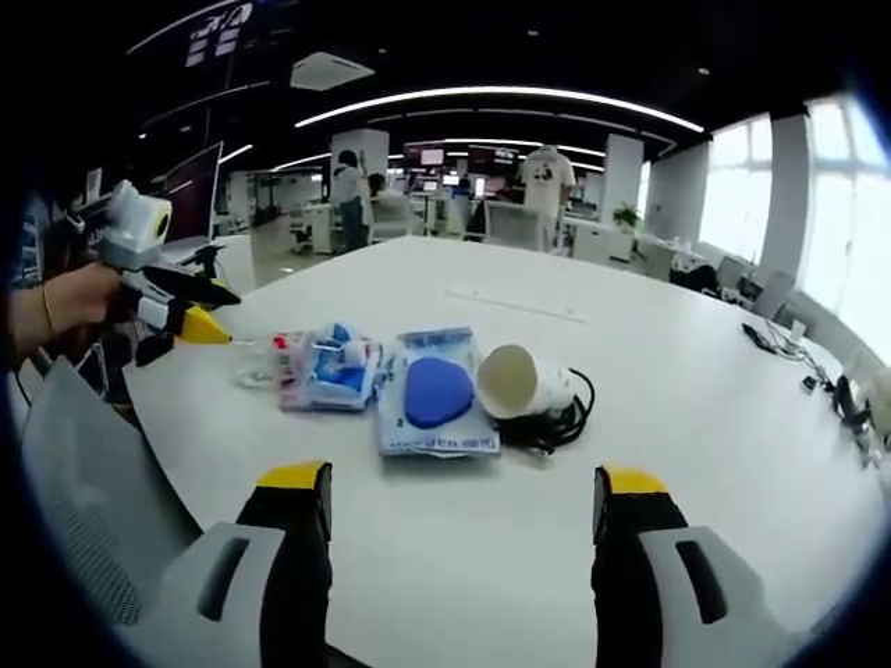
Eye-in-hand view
How wide is the paper cup at pixel x=518, y=386 from the gripper's point of view (millimetres)? Roughly is fine. Leave out the unit. Answer: 60
Give me the longest visible dimension of the paper cup at pixel x=518, y=386. I need it in millimetres. Roughly is fine. Leave out the unit. Answer: 90
what is distance of the paper cup at pixel x=518, y=386 to the camera
I need it in millimetres. Roughly is fine. Leave out the unit. Answer: 251
